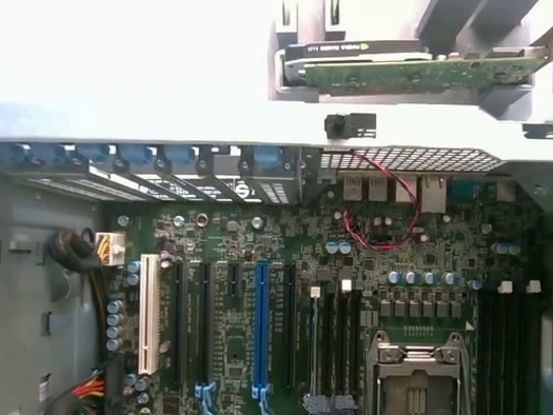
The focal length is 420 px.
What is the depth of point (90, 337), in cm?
29.9
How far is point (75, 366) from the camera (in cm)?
28.0
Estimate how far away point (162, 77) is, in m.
0.325
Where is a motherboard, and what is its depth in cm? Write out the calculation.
Pixel: (250, 310)
Edge pixels: (108, 342), (477, 308)
Size in the image = √((477 − 108)² + (342 − 308)²) = 371 px
Actual size ≈ 27.3 cm
Depth = focal length × actual size ÷ size in the image = 420 × 27.3 ÷ 371 = 30.9 cm
